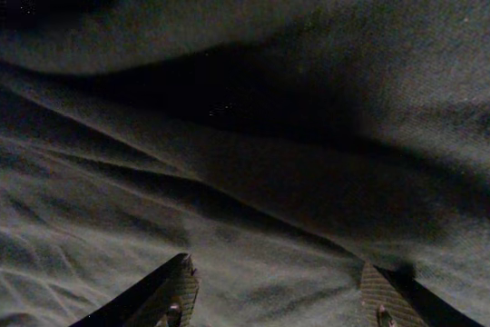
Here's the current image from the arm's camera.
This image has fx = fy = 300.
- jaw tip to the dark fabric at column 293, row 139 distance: 44 mm
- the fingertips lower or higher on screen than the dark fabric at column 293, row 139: lower
